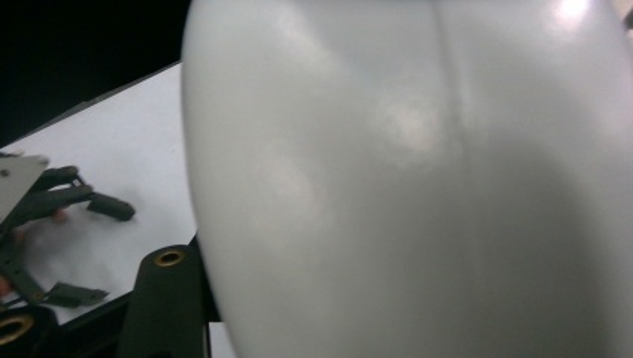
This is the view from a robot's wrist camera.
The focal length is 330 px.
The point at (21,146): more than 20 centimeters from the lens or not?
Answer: yes
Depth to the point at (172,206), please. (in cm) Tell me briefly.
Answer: 34.7 centimeters or so.
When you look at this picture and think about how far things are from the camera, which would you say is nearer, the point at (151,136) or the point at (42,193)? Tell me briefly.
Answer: The point at (42,193) is closer.
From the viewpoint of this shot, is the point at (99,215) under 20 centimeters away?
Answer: no
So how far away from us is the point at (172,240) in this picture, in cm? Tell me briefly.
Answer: Depth: 32.3 centimeters.
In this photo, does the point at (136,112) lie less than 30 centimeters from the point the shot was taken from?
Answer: no
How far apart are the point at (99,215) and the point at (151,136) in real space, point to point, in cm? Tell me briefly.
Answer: They're about 11.5 centimeters apart.
